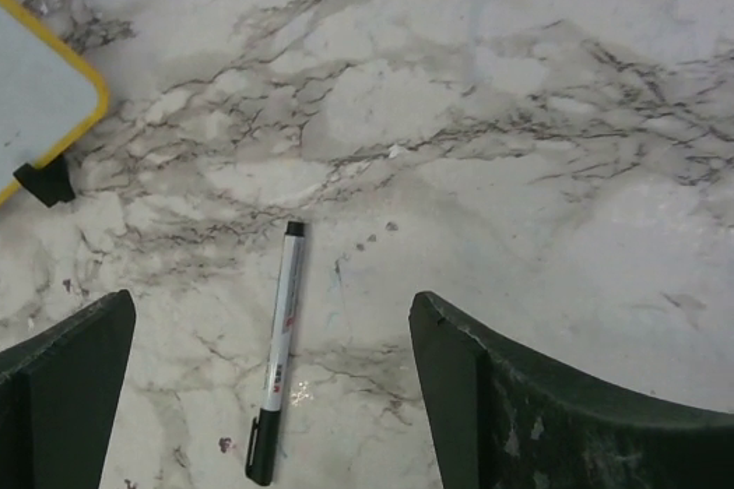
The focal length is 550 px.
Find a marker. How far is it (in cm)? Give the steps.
Position in the image: (263, 436)
Edge pixels: (256, 483), (301, 224)
Apparent size = sqrt((301 - 256)^2 + (483 - 224)^2) = 263 px
Physical size: about 13.8 cm
Depth = focal length * physical size / apparent size = 550 * 13.8 / 263 = 28.9 cm
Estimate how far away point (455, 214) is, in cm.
25.7
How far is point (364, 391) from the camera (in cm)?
27.4
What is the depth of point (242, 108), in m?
0.310
